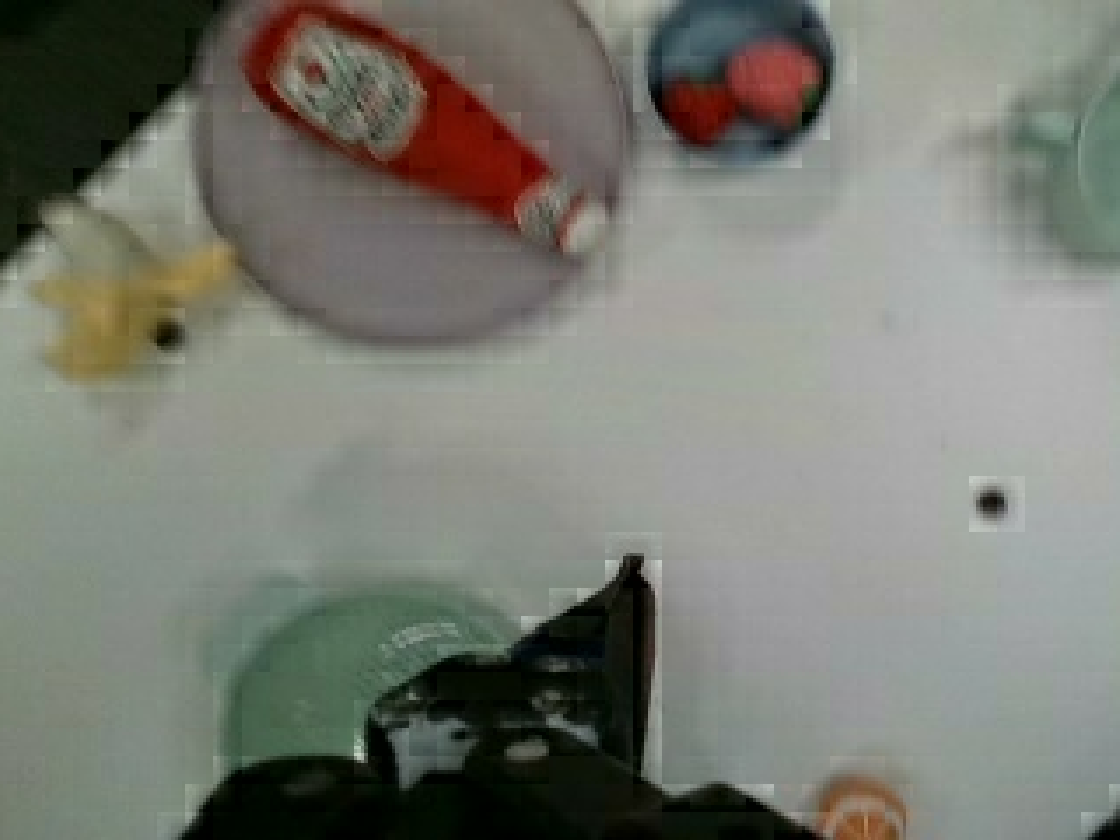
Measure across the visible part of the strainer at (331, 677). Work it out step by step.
Physical span ≈ 16.7 cm
Opposite edges: (225, 752), (454, 591)
Apparent span = √((454 − 225)² + (752 − 591)²) = 280 px
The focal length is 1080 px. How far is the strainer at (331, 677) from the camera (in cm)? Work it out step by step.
Depth = focal length × physical span / apparent span = 1080 × 16.7 / 280 = 64.4 cm
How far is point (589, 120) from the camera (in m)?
0.644
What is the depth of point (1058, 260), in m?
0.655
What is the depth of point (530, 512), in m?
0.657
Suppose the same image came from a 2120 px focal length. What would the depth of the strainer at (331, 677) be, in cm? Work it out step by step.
Depth = focal length × physical span / apparent span = 2120 × 16.7 / 280 = 126.4 cm
